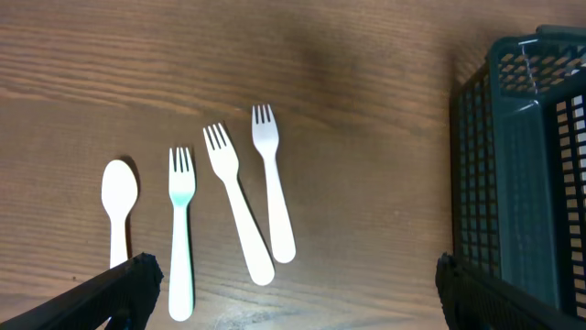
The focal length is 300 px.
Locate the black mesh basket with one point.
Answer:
(476, 184)

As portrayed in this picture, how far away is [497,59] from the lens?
0.777ft

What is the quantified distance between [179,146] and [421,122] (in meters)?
0.253

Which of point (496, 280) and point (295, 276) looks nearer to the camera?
point (496, 280)

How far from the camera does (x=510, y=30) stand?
33.8 centimetres

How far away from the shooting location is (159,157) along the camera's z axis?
0.299m

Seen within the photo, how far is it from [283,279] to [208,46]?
0.834 feet

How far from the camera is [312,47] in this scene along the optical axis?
0.325 meters

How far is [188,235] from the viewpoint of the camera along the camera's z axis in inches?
11.33

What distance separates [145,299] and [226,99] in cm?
25.0

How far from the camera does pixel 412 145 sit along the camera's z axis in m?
0.311

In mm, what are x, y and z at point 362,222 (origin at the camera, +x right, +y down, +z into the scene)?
(66, 57, 297)

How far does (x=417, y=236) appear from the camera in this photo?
0.972 feet

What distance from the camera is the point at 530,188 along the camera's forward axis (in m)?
0.304

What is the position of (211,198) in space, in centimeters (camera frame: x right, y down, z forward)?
(-8.4, 3.3, 29.4)

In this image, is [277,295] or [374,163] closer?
[277,295]

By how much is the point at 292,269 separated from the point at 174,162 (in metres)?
0.157
